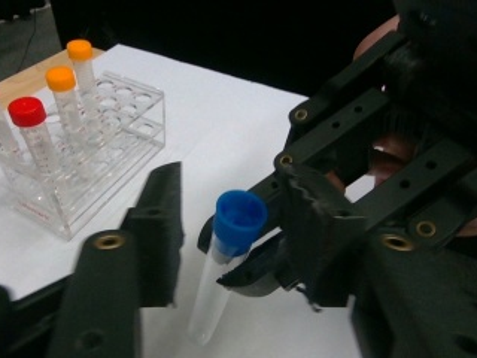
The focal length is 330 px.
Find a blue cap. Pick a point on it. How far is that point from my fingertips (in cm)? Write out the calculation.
Where the fingertips would meet: at (230, 200), depth ≈ 11.4 cm
Blue cap: at (240, 215), depth ≈ 10.9 cm
Ahead = object depth - fingertip depth = 10.9 - 11.4 = -0.5 cm
Right of the fingertips ≈ 0.3 cm
Down from the fingertips ≈ 0.5 cm
Total distance = sqrt(ahead^2 + right^2 + down^2) = sqrt((-0.5)^2 + 0.3^2 + 0.5^2) = 0.8 cm
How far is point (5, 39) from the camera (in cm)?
194.9
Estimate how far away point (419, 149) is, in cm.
13.0
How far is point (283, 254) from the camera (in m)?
0.111
